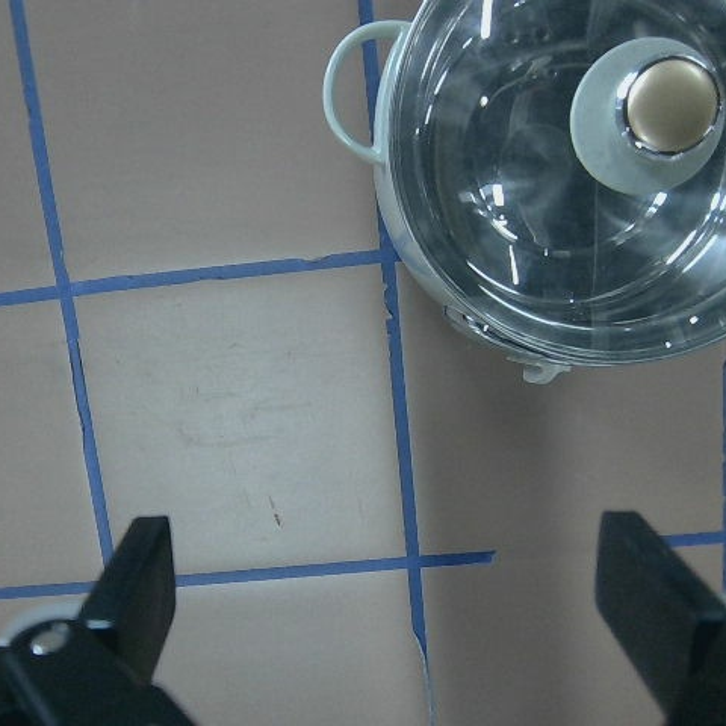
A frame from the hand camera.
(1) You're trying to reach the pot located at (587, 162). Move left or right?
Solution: With respect to the fingers, the pot located at (587, 162) is located on the right.
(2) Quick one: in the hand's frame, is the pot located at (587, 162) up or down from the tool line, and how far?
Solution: Aligning the fingers with the pot located at (587, 162), as seen in the wrist camera, takes a vertical move of 93 millimetres up.
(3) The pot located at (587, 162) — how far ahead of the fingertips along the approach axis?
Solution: The along-axis distance from the fingertips to the pot located at (587, 162) works out to 197 millimetres.
